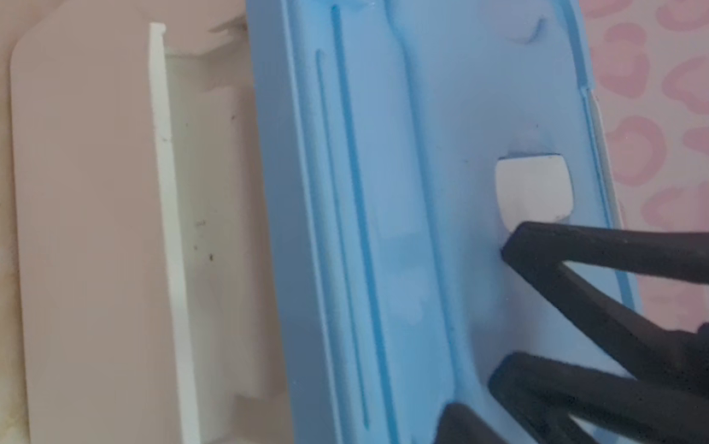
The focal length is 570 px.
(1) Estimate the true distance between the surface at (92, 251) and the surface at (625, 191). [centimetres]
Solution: 68.9 cm
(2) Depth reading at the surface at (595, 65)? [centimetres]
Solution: 75.9 cm
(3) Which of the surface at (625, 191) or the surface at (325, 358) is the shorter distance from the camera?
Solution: the surface at (325, 358)
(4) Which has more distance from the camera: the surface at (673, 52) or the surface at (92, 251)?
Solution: the surface at (673, 52)
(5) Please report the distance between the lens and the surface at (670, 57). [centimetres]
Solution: 73.0 cm
